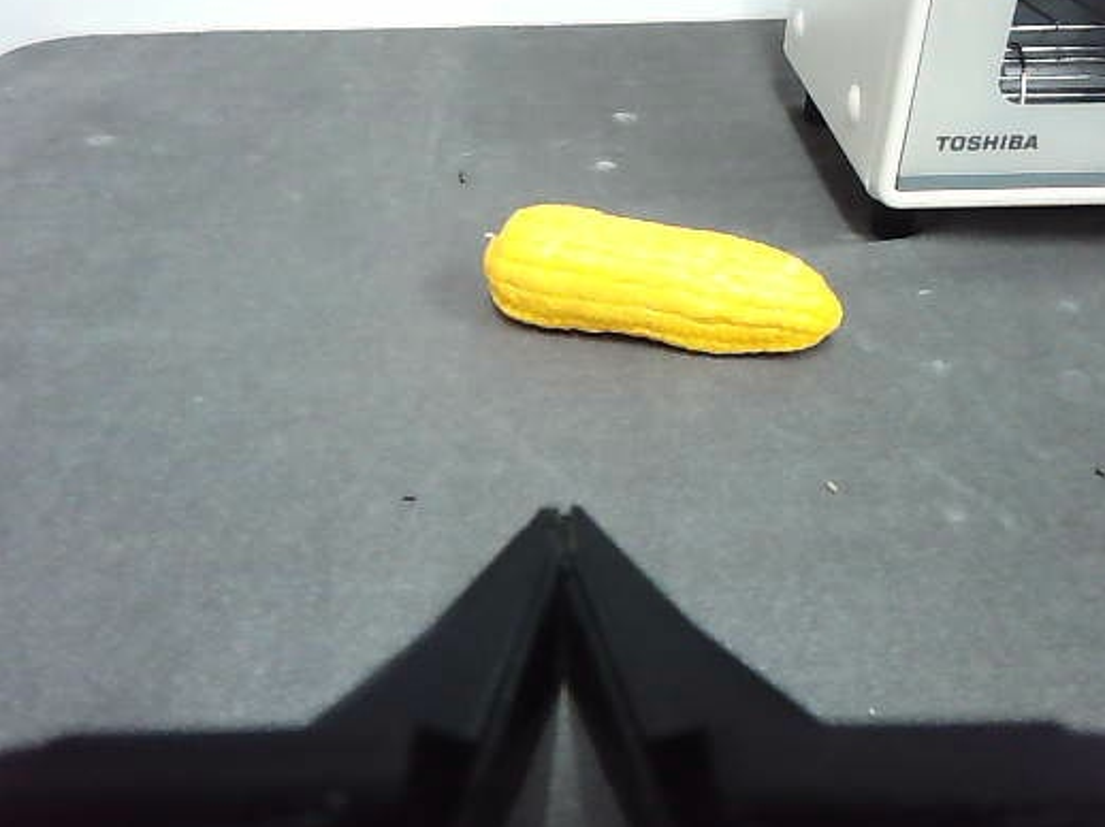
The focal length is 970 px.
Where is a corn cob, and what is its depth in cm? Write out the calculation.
Position in the image: (662, 280)
Edges: (483, 255), (843, 311)
Size in pixels = √((843 − 483)² + (311 − 255)²) = 364 px
Physical size ≈ 13.6 cm
Distance = focal length × physical size ÷ size in pixels = 970 × 13.6 ÷ 364 = 36.2 cm
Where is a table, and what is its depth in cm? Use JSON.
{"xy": [184, 367], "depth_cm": 36.4}
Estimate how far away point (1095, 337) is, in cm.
36.9
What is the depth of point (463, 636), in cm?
9.3
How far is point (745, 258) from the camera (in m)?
0.352
